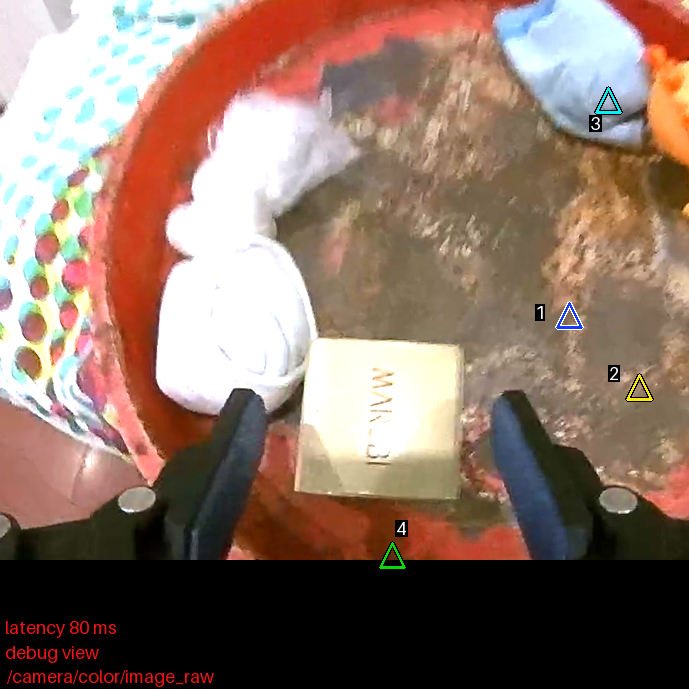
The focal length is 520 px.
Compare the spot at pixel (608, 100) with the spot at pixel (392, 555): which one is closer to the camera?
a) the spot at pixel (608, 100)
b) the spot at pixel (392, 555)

b

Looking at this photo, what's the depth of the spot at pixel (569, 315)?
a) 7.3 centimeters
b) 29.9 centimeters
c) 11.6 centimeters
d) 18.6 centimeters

d

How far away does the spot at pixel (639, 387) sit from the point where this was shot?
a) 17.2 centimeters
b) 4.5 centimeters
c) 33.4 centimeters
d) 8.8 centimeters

a

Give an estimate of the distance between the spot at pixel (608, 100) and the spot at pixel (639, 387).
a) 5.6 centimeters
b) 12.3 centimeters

b

